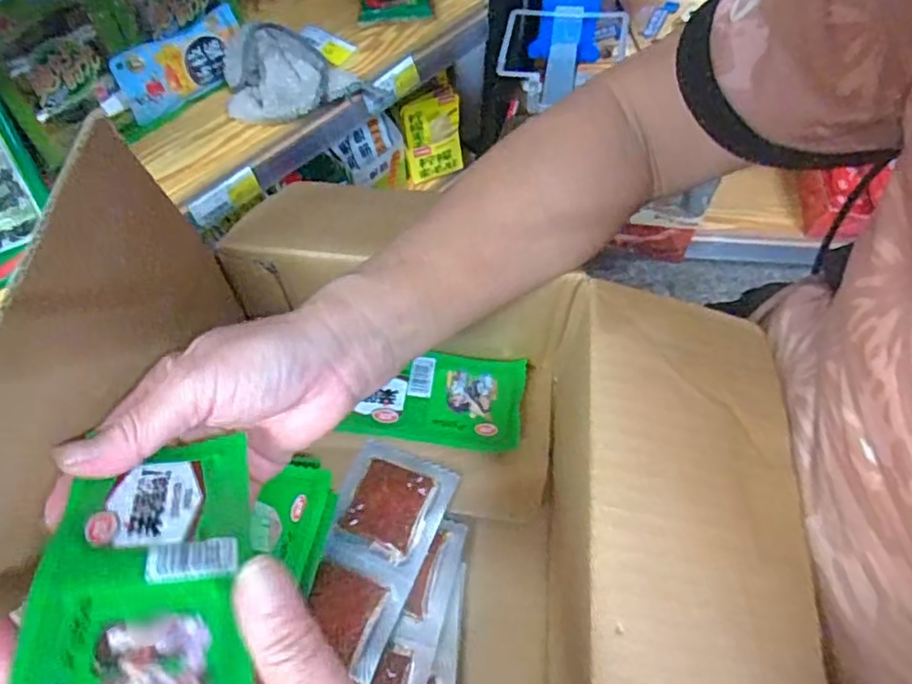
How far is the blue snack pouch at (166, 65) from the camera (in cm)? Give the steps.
Edges: (115, 82), (239, 23)
Actual size ~ 15.5 cm
Apparent size = sqrt((239 - 115)**2 + (82 - 23)**2) = 137 px
Focal length ~ 650 px
Depth = focal length * actual size / apparent size = 650 * 15.5 / 137 = 73.5 cm
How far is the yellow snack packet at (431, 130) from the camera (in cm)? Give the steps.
Edges: (426, 92), (438, 179)
Actual size ~ 13.0 cm
Apparent size = sqrt((438 - 426)**2 + (179 - 92)**2) = 88 px
Depth = focal length * actual size / apparent size = 650 * 13.0 / 88 = 96.0 cm
